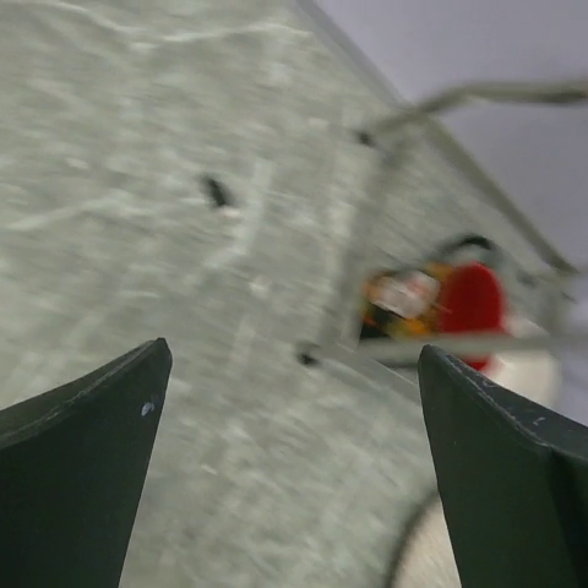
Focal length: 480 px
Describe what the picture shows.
A blurry view past two dark gripper fingers shows a grey-green marbled floor with a small dark object on it, and a pale metal frame beside red and multicoloured items near a light wall.
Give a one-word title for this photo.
Floor
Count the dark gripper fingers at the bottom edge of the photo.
There are two dark gripper fingers.
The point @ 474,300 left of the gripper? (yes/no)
no
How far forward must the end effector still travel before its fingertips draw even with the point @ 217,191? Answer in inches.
10.3 inches
